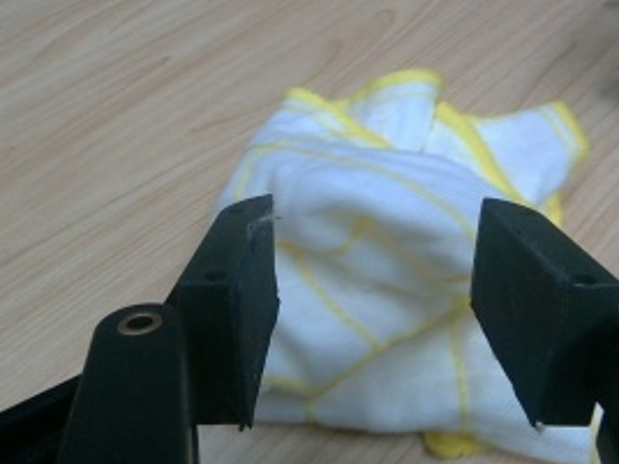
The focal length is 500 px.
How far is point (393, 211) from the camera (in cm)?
13.7
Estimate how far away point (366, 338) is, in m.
0.15
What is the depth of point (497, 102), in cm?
25.0
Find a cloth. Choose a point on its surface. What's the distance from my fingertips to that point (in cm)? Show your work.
Where the fingertips would meet: at (375, 230), depth ≈ 11.2 cm
Cloth: at (379, 167), depth ≈ 14.6 cm
Ahead = object depth - fingertip depth = 14.6 - 11.2 = 3.4 cm
Right of the fingertips ≈ 0.5 cm
Down from the fingertips ≈ -1.8 cm
Total distance = √(ahead² + right² + down²) = √(3.4² + 0.5² + (-1.8)²) = 3.9 cm
